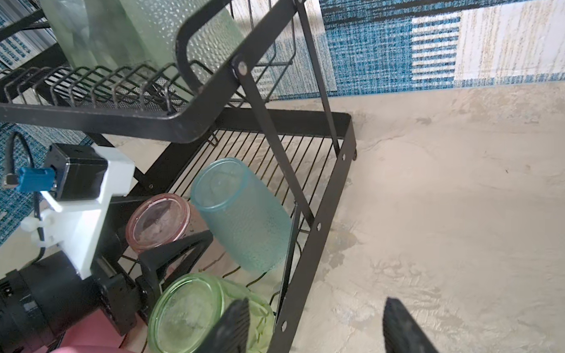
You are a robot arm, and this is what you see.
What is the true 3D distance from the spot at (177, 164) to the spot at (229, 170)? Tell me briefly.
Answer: Best guess: 24.2 centimetres.
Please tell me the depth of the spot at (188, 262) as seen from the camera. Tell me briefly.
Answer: 30.2 centimetres from the camera.
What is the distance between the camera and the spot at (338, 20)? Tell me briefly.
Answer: Estimated at 44.2 centimetres.
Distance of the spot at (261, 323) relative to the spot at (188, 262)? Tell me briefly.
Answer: Just about 9.4 centimetres.
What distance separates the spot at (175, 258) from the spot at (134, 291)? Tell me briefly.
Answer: I'd say 3.6 centimetres.
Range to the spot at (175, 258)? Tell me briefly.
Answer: It's about 26.8 centimetres away.
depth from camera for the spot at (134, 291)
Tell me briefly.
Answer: Roughly 25.2 centimetres from the viewpoint.
